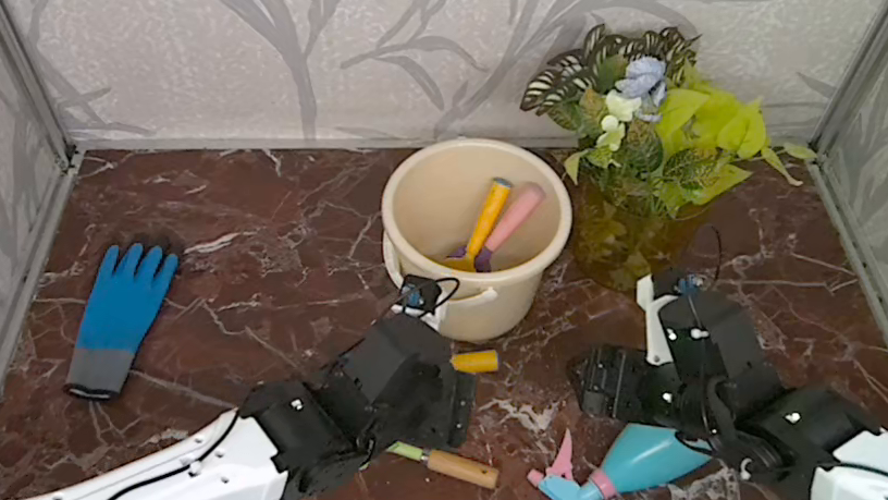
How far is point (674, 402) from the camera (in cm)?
68.5
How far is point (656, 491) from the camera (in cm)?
88.7
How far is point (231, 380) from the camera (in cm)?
98.1
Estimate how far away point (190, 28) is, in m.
1.114
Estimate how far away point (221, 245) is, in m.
1.117
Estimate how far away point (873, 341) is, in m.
1.019
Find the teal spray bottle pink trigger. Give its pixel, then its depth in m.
(644, 454), 0.856 m
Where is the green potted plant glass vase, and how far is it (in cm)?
(655, 142), 93.8 cm
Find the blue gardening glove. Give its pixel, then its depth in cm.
(124, 297), 104.5 cm
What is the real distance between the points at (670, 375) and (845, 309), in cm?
48.5
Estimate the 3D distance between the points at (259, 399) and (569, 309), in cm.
56.0
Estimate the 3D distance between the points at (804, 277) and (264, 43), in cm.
81.1
